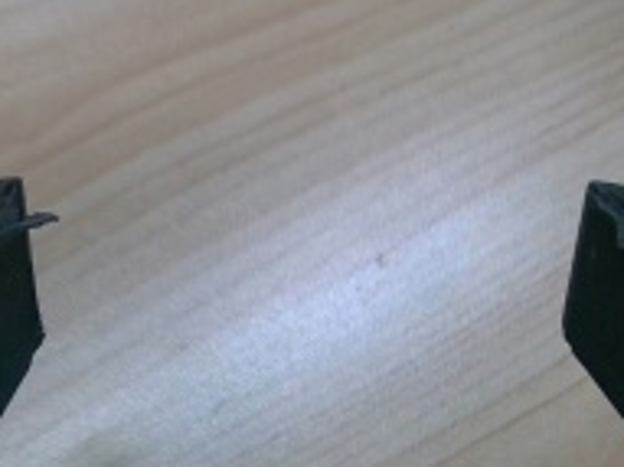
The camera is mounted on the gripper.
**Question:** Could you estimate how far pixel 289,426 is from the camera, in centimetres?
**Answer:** 14.3 centimetres

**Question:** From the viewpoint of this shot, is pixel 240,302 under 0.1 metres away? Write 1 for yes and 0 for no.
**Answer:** 0

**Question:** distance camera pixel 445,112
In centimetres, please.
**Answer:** 19.4 centimetres

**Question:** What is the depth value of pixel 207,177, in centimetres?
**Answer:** 17.0 centimetres

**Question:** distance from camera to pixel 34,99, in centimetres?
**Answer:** 17.4 centimetres

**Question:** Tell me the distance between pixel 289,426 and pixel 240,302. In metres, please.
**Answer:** 0.029 metres

